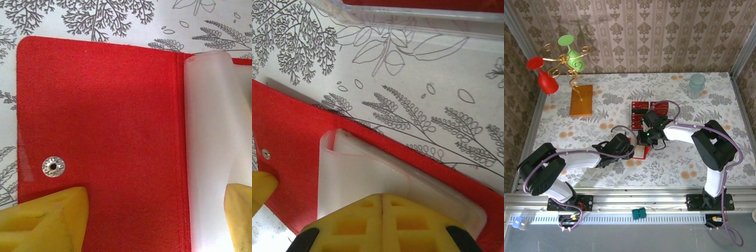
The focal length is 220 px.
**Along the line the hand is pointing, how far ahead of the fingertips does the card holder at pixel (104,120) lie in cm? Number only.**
2.2

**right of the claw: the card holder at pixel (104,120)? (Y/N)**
N

